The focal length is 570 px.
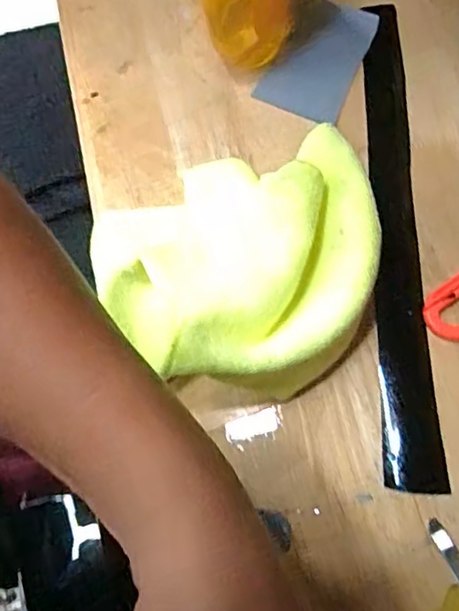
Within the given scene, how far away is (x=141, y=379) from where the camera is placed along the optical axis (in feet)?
0.643

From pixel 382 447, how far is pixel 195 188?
23.7 cm

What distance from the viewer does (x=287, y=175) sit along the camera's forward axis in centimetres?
39.7

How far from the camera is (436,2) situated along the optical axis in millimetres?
504

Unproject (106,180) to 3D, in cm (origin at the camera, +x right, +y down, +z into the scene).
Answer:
(-10.1, -10.3, 49.2)

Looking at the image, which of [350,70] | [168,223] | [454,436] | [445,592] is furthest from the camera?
[350,70]

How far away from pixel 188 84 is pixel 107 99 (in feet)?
0.235

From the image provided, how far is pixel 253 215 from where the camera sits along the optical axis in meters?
0.406

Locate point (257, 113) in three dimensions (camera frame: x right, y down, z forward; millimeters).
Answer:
(25, -165, 495)

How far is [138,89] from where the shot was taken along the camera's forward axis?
20.21 inches

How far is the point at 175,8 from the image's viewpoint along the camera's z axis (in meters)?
0.531

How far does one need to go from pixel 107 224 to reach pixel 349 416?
23.8 centimetres

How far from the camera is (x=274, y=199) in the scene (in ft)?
1.313

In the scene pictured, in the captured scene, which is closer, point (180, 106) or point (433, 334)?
point (433, 334)

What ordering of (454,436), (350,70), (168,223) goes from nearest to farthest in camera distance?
(454,436) → (168,223) → (350,70)

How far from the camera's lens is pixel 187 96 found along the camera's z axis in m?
0.503

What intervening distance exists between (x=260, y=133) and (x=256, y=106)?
0.079 feet

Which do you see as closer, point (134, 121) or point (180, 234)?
point (180, 234)

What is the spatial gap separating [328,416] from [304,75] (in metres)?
0.296

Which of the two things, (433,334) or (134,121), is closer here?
(433,334)

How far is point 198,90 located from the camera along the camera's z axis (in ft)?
1.651

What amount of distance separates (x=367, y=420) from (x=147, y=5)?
16.40 inches

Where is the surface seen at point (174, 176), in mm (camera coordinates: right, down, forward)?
(-45, -108, 490)
